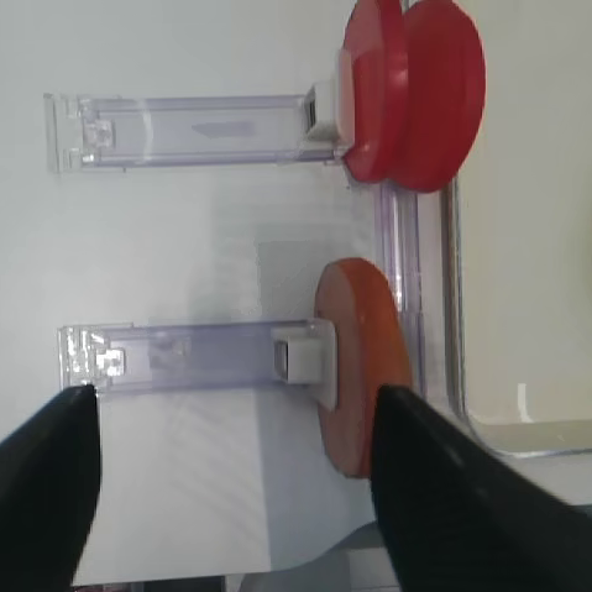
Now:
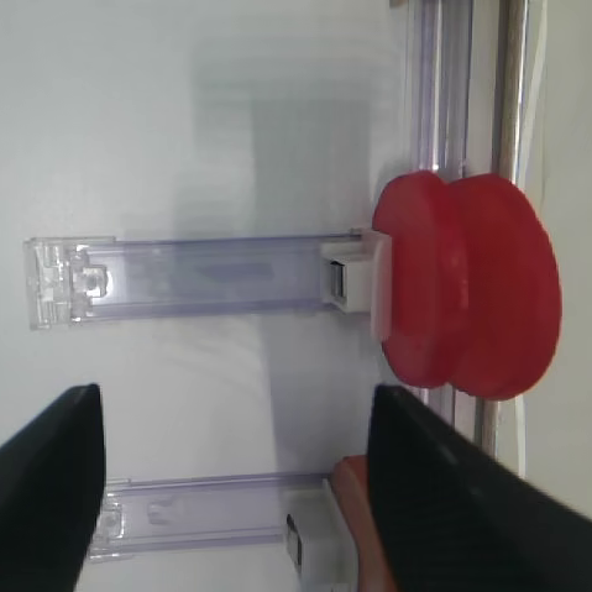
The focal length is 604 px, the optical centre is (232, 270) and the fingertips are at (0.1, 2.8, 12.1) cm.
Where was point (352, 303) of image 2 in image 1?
[321, 119]
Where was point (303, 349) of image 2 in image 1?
[284, 199]
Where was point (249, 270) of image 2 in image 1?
[234, 127]
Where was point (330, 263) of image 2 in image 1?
[303, 109]
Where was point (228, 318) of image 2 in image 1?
[218, 170]
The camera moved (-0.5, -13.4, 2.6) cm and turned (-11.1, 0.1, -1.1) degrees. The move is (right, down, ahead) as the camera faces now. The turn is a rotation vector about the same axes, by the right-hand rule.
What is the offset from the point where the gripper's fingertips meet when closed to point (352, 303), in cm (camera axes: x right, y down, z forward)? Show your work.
Match in image 1: (321, 119)
Lens distortion: small
Without the rotation = (321, 119) rotated by (11.1, -0.1, 1.1) degrees = (330, -11)
Shift in y = -11 - 303 = -314 px
Pixels from centre = -11 - 270 = -281 px
Depth = (focal length × move down - pixels from centre × move ahead) / shift = (604 × (-13.4) - (-281) × 2.6) / (-314) = (-8093.6 - (-730.6)) / (-314) = -7363 / (-314) = 23.4 cm
Right of the camera = (x - centre x) × depth / focal length = (352 - 232) × 23.4 / 604 = 4.6 cm
Down from the camera = (y - centre y) × depth / focal length = (303 - 270) × 23.4 / 604 = 1.3 cm
Offset = (right, down, depth) - fingertips = (4.6, 1.3, 23.4) - (0.1, 2.8, 12.1) = (4.5, -1.5, 11.3) cm
Is that point where the fingertips would close? no
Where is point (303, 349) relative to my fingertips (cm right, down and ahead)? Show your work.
Match in image 1: (284, 199)
Lens distortion: small
Without the rotation = (284, 199) rotated by (11.1, -0.1, 1.1) degrees = (288, 77)
Shift in y = 77 - 349 = -272 px
Pixels from centre = 77 - 270 = -193 px
Depth = (focal length × move down - pixels from centre × move ahead) / shift = (604 × (-13.4) - (-193) × 2.6) / (-272) = (-8093.6 - (-501.8)) / (-272) = -7591.8 / (-272) = 27.9 cm
Right of the camera = (x - centre x) × depth / focal length = (303 - 232) × 27.9 / 604 = 3.3 cm
Down from the camera = (y - centre y) × depth / focal length = (349 - 270) × 27.9 / 604 = 3.6 cm
Offset = (right, down, depth) - fingertips = (3.3, 3.6, 27.9) - (0.1, 2.8, 12.1) = (3.2, 0.8, 15.8) cm
Is that point where the fingertips would close? no
